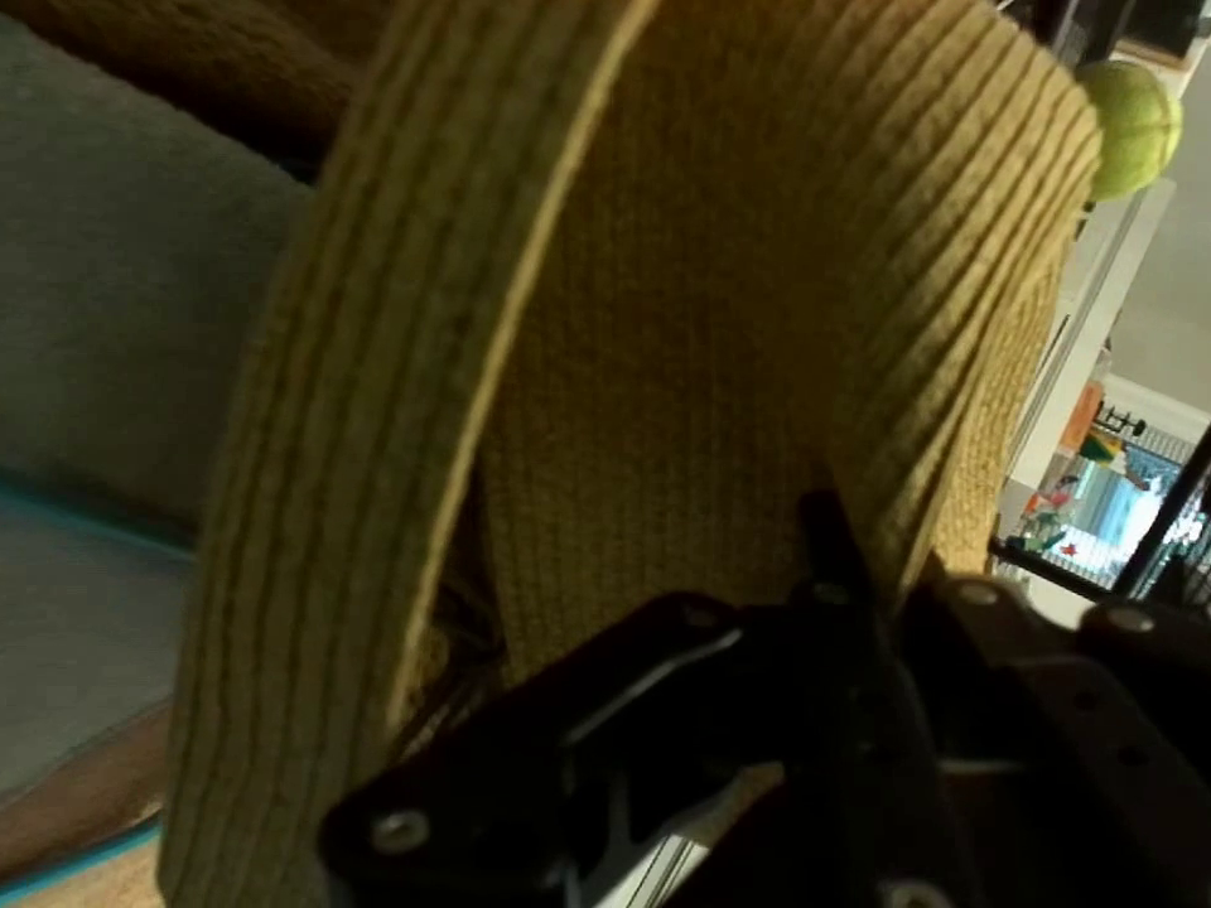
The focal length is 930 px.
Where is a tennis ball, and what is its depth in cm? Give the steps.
Location: (1132, 125)
Endpoints: (1126, 60), (1137, 192)
Size in pixels = sqrt((1137 - 1126)**2 + (192 - 60)**2) = 132 px
True size ~ 5.9 cm
Depth = focal length * true size / size in pixels = 930 * 5.9 / 132 = 41.6 cm
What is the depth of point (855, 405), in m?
0.129
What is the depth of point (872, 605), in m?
0.126
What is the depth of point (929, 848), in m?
0.074
